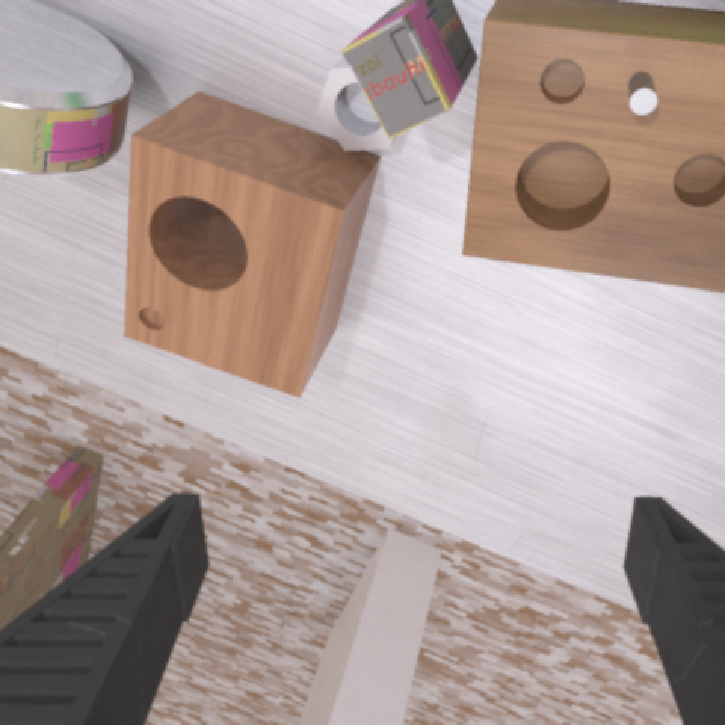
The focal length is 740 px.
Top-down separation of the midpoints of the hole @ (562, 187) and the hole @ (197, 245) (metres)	0.144
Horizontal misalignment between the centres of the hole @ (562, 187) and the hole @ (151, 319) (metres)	0.183
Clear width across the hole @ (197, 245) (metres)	0.041
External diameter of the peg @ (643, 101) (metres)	0.008
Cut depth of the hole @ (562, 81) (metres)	0.008
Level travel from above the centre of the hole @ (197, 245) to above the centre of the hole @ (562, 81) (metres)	0.152
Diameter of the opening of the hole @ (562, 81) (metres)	0.014
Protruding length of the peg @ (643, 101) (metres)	0.019
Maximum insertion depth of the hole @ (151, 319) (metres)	0.004
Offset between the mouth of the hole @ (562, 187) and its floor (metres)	0.019
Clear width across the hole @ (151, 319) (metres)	0.012
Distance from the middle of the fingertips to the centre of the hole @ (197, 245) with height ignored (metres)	0.124
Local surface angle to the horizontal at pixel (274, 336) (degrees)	0
